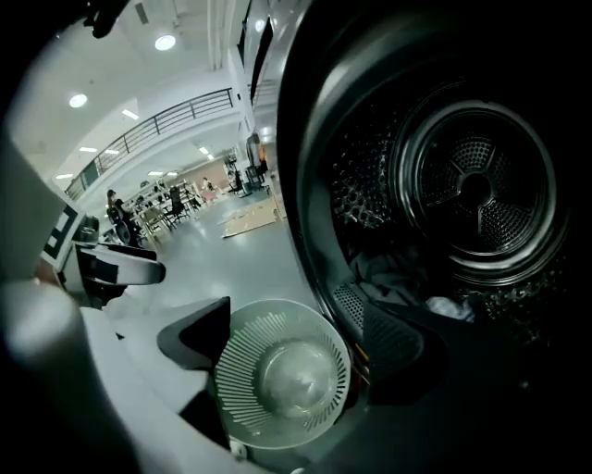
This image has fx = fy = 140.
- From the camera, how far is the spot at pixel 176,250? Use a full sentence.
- Relative to the camera, the spot at pixel 176,250 sits at a depth of 62.7 in.
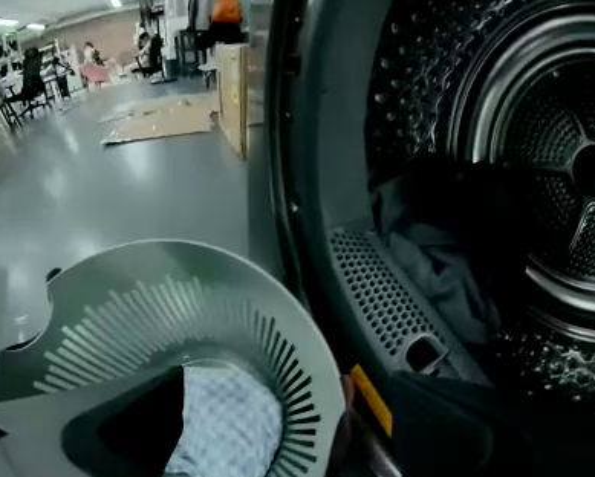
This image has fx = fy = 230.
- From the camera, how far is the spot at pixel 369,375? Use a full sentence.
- Relative to the camera, the spot at pixel 369,375 sits at a depth of 6.7 in.
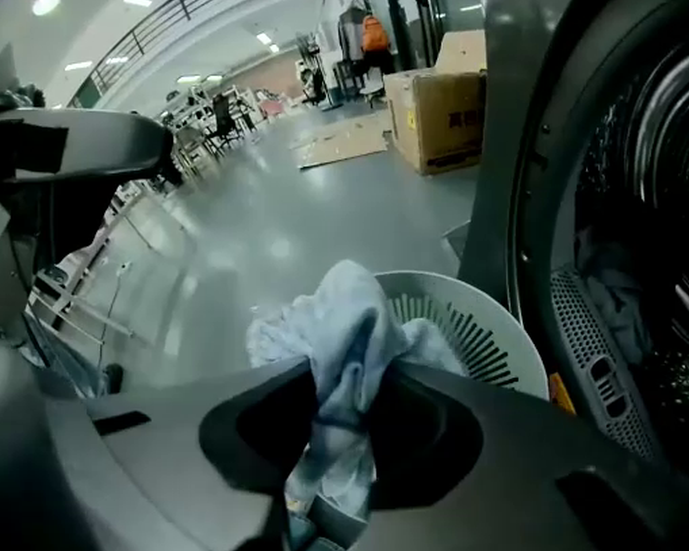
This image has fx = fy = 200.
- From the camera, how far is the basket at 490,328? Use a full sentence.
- Relative to the camera, the basket at 490,328 sits at a depth of 10.6 in.
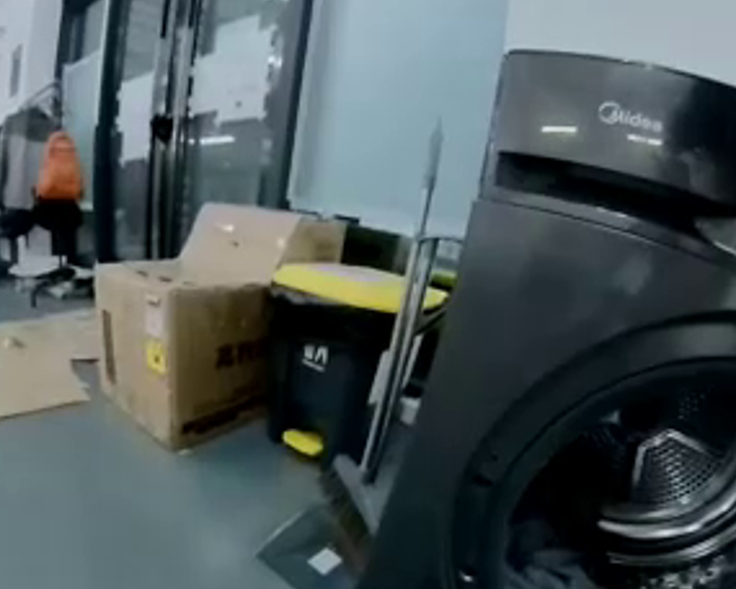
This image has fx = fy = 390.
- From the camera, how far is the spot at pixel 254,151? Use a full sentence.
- Relative to the camera, the spot at pixel 254,151 sits at a depth of 72.5 in.
